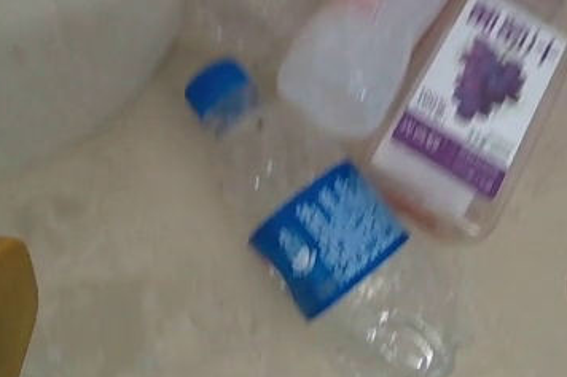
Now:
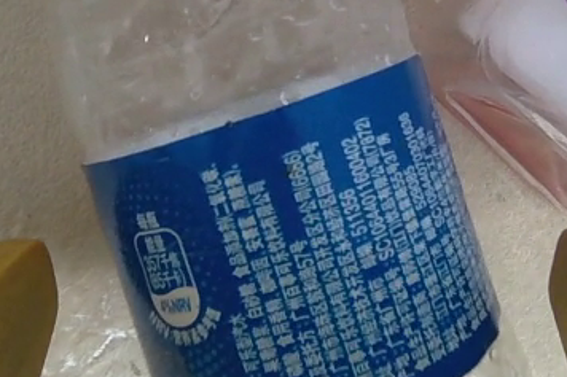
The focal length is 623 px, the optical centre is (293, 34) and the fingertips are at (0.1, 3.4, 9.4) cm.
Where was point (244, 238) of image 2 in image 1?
[314, 226]
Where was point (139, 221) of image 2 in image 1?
[279, 233]
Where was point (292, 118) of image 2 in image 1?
[316, 186]
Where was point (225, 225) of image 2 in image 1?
[307, 225]
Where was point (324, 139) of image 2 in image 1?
[327, 189]
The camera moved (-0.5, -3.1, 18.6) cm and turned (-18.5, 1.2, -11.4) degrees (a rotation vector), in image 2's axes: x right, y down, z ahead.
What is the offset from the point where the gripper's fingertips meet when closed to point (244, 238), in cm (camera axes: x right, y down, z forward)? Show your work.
Same point in image 1: (314, 226)
Lens distortion: small
Corrected for the turn = (314, 226) rotated by (18.5, -1.2, 11.4) degrees = (283, 19)
Disparity in y = 19 − 238 = -219 px
Pixels from centre = 19 − 34 = -15 px
Depth = (focal length × move down − pixels from centre × move ahead) ÷ disparity = (623 × (-3.1) − (-15) × 18.6) ÷ (-219) = (-1931.3 − (-279)) ÷ (-219) = -1652.3 ÷ (-219) = 7.5 cm
Right of the camera = (x − centre x) × depth ÷ focal length = (244 − 293) × 7.5 ÷ 623 = -0.6 cm
Down from the camera = (y − centre y) × depth ÷ focal length = (238 − 34) × 7.5 ÷ 623 = 2.5 cm
From the fingertips = (right, down, depth) − fingertips = (-0.6, 2.5, 7.5) − (0.1, 3.4, 9.4) = (-0.7, -0.9, -1.9) cm
Would the fingertips close on that exact spot? maybe
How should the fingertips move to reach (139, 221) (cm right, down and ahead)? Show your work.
Same point in image 1: (279, 233)
Lens distortion: small
Corrected for the turn = (279, 233) rotated by (18.5, -1.2, 11.4) degrees = (249, 19)
Disparity in y = 19 − 221 = -202 px
Pixels from centre = 19 − 34 = -15 px
Depth = (focal length × move down − pixels from centre × move ahead) ÷ disparity = (623 × (-3.1) − (-15) × 18.6) ÷ (-202) = (-1931.3 − (-279)) ÷ (-202) = -1652.3 ÷ (-202) = 8.2 cm
Right of the camera = (x − centre x) × depth ÷ focal length = (139 − 293) × 8.2 ÷ 623 = -2.0 cm
Down from the camera = (y − centre y) × depth ÷ focal length = (221 − 34) × 8.2 ÷ 623 = 2.5 cm
From the fingertips = (right, down, depth) − fingertips = (-2.0, 2.5, 8.2) − (0.1, 3.4, 9.4) = (-2.1, -0.9, -1.2) cm
Would the fingertips close on that exact spot? maybe
